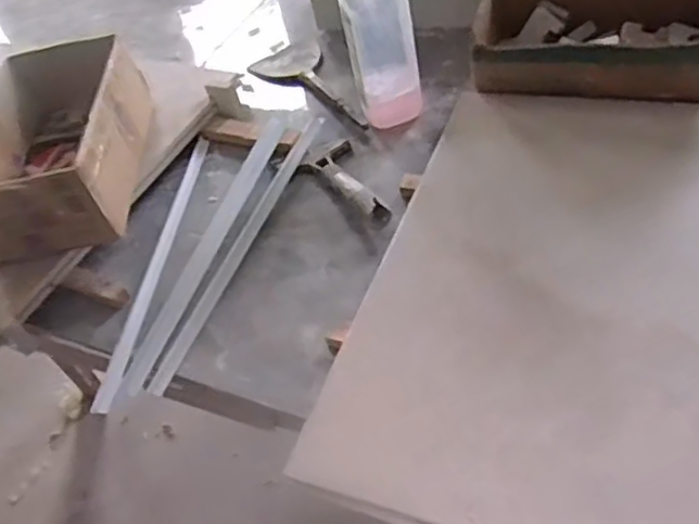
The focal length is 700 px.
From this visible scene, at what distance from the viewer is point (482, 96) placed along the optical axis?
2.761 feet

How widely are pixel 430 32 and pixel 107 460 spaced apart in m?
1.229

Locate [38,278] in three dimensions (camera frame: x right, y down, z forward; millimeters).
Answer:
(-355, 19, 793)

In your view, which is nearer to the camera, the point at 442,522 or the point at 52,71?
the point at 442,522

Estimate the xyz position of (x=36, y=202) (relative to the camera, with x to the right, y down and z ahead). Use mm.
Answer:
(-338, -64, 753)

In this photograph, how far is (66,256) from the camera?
812 mm

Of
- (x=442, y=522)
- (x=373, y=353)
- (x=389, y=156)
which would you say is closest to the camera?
(x=442, y=522)

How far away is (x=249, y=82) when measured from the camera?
103.7cm

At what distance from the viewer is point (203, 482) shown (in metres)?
1.557

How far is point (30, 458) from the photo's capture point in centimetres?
168.2

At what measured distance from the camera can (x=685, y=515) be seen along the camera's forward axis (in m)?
0.487

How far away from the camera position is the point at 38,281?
790 mm

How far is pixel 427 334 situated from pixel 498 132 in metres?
0.277

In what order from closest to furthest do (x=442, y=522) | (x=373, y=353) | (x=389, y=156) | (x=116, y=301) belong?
(x=442, y=522)
(x=373, y=353)
(x=116, y=301)
(x=389, y=156)

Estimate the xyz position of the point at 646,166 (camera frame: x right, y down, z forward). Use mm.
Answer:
(307, -98, 730)

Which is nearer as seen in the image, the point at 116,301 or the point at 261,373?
the point at 261,373

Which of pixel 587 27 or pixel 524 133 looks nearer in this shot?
pixel 524 133

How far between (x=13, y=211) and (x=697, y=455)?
69.8cm

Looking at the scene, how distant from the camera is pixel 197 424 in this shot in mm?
1645

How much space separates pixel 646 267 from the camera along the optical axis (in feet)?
2.098

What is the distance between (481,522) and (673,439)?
0.159 m

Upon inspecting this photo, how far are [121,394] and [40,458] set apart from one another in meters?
1.156

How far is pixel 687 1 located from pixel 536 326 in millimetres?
455
